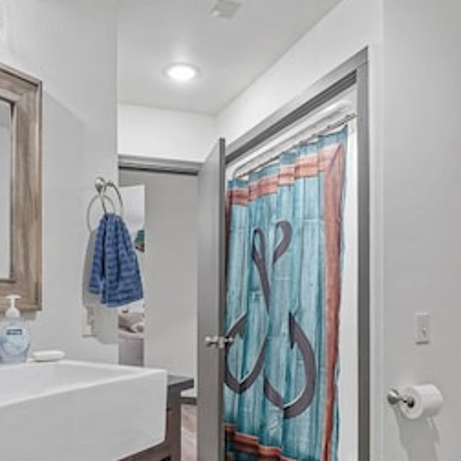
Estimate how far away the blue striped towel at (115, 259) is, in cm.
182.3
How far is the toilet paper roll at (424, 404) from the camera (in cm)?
197.4
